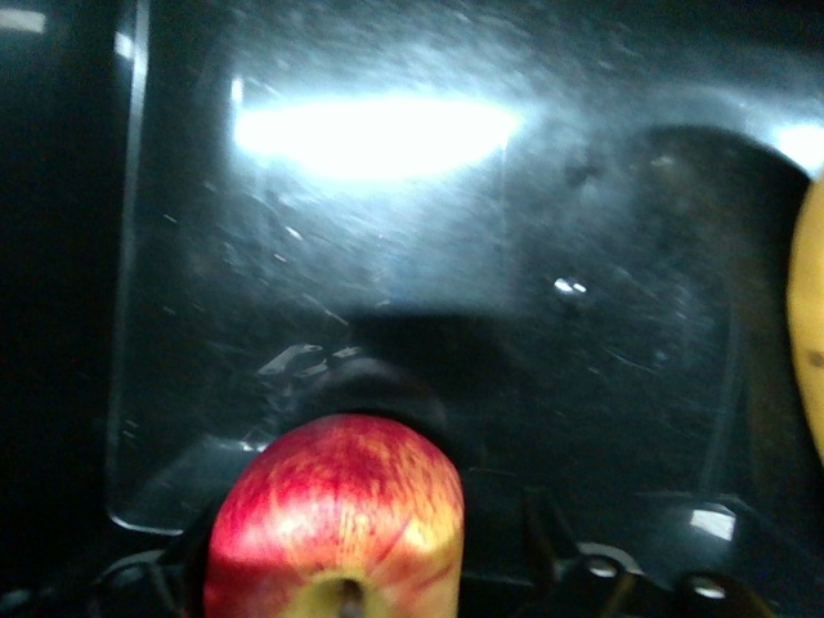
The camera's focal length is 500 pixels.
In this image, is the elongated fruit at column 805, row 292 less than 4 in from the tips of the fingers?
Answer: no
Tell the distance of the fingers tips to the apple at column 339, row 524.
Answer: approx 5.1 cm
